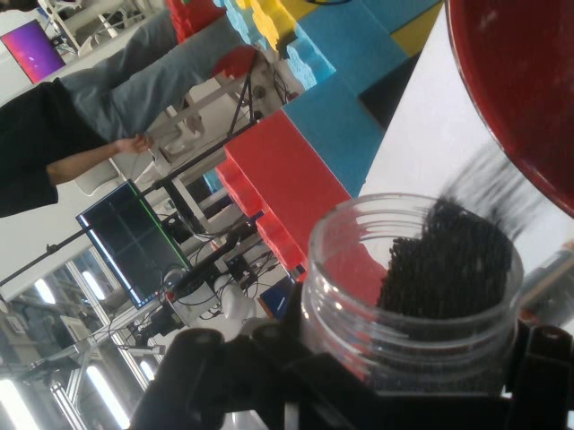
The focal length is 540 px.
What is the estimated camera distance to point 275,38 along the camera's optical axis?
47.38 inches

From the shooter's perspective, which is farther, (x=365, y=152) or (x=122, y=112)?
(x=122, y=112)

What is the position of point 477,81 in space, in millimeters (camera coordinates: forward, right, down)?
(236, 81, -57)

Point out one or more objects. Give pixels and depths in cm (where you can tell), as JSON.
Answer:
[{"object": "red bowl", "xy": [511, 81], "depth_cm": 23.8}, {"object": "jar", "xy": [413, 288]}]

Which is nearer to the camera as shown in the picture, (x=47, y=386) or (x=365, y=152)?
(x=365, y=152)

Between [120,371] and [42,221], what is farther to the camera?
[120,371]

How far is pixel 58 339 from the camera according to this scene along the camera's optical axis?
4422 millimetres

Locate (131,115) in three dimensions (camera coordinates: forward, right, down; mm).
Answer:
(2013, -584, -363)

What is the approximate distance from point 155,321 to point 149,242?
536mm

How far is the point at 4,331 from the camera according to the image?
390.1 centimetres

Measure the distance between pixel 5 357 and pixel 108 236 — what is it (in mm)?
2046

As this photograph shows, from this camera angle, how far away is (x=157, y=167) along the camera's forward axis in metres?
2.30

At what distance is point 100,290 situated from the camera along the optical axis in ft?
11.60

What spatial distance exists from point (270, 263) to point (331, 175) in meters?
0.98

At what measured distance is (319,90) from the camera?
1.08 m

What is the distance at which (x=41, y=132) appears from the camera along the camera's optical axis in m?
1.88

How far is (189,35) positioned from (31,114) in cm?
62.9

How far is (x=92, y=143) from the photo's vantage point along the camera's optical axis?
1995mm
